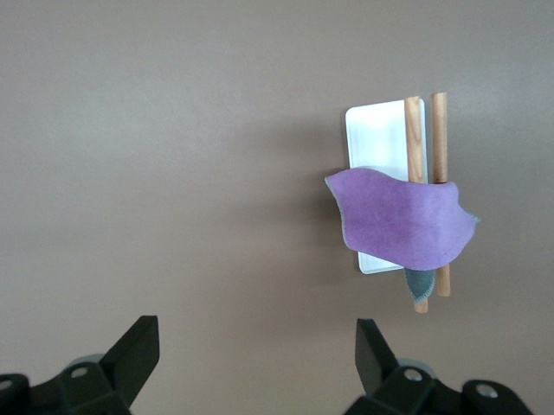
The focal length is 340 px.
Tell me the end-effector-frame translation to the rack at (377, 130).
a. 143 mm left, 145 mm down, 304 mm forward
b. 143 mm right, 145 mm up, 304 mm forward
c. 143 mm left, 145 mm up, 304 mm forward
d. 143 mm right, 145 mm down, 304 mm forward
b. 143 mm right, 145 mm up, 304 mm forward
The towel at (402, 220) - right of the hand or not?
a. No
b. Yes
b. Yes
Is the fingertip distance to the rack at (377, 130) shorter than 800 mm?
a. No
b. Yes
b. Yes
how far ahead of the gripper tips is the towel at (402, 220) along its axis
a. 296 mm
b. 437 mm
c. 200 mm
c. 200 mm
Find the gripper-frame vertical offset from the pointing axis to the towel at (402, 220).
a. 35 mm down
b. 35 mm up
b. 35 mm up
